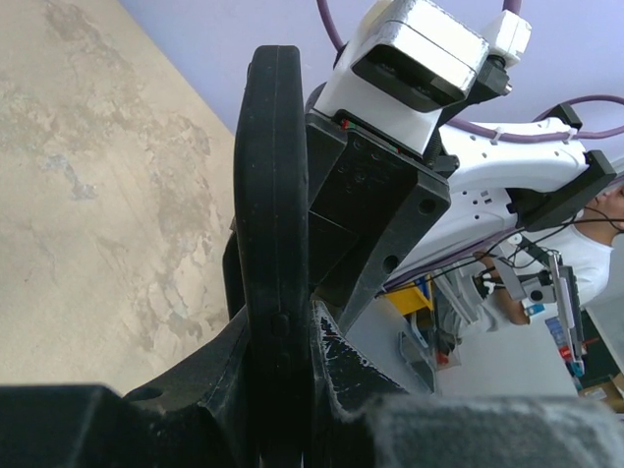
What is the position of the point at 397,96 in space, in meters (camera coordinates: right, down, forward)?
(0.039, -0.063, 0.195)

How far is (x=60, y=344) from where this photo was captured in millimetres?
341

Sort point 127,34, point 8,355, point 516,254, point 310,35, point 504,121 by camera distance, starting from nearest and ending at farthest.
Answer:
point 8,355 → point 127,34 → point 310,35 → point 504,121 → point 516,254

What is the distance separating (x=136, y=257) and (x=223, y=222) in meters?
0.178

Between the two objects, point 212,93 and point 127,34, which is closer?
point 127,34

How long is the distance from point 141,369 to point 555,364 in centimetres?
243.8

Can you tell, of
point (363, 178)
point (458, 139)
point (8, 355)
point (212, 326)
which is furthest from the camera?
point (212, 326)

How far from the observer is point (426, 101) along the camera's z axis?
7.29 inches

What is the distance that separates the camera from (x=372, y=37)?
0.547ft

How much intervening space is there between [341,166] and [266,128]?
0.423 feet

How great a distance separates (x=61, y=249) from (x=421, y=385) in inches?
30.91

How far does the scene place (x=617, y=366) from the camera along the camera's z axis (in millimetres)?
2705

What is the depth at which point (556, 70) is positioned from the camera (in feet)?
2.197

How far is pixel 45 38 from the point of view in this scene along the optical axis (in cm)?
48.5

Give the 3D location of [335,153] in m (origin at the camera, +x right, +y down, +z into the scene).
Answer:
(0.010, -0.035, 0.187)

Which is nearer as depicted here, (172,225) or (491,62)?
(491,62)

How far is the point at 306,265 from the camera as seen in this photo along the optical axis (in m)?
0.083

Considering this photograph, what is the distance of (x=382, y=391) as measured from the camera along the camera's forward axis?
7.0 cm

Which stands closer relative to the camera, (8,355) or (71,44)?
(8,355)

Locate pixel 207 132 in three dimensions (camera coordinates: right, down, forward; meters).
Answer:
(-0.170, -0.166, 0.688)

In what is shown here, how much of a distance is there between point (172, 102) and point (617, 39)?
2.234 ft

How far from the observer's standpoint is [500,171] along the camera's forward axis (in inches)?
15.12

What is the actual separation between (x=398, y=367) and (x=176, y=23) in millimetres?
758
